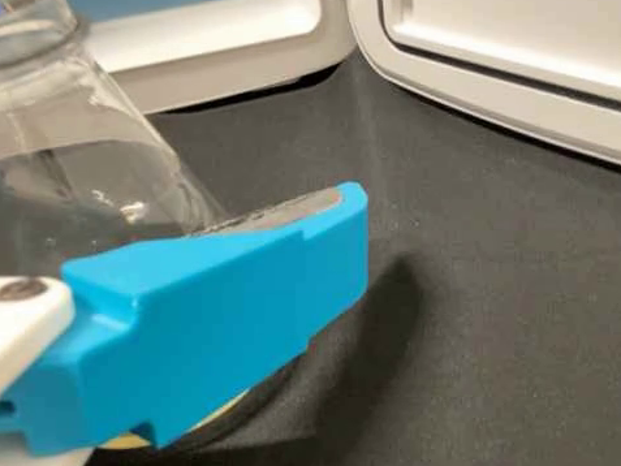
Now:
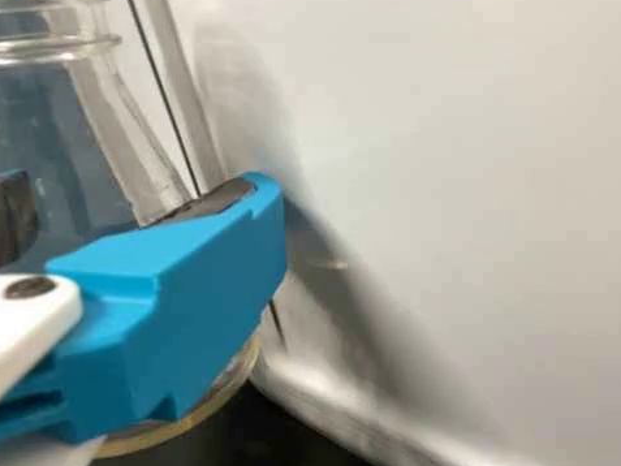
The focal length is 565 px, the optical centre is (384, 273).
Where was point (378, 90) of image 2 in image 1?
out of view
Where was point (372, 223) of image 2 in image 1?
out of view
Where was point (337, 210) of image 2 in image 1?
out of view
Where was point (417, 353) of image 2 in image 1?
out of view
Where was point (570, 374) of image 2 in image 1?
out of view
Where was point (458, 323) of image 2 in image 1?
out of view
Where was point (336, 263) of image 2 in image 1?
out of view
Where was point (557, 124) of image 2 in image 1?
out of view
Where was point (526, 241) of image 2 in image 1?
out of view
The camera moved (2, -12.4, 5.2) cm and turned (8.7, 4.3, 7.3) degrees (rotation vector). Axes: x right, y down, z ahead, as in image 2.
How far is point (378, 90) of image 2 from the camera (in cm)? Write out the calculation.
Match in image 1: out of view, so can't triangulate
Depth ≈ 13.9 cm
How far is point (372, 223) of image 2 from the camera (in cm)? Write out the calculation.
Match in image 1: out of view, so can't triangulate
Depth ≈ 16.7 cm
